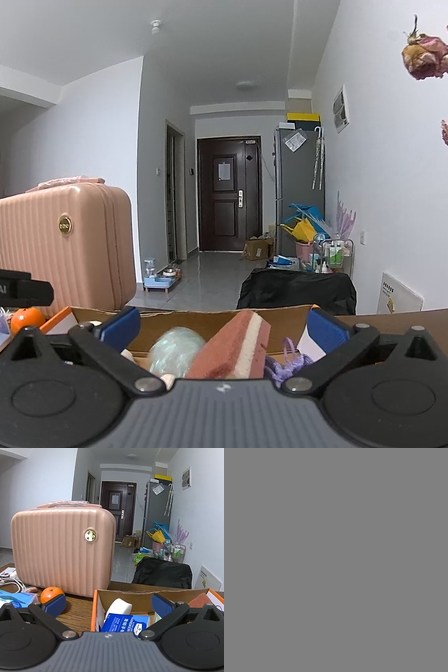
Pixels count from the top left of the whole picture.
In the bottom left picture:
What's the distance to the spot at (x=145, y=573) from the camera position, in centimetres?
~111.6cm

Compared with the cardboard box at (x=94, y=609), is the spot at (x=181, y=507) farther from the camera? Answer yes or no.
yes

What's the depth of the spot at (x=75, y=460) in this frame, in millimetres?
~2020mm

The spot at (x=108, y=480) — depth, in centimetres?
~402.7cm

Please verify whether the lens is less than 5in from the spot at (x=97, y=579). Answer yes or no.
no

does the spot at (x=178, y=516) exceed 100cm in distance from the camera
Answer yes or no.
yes

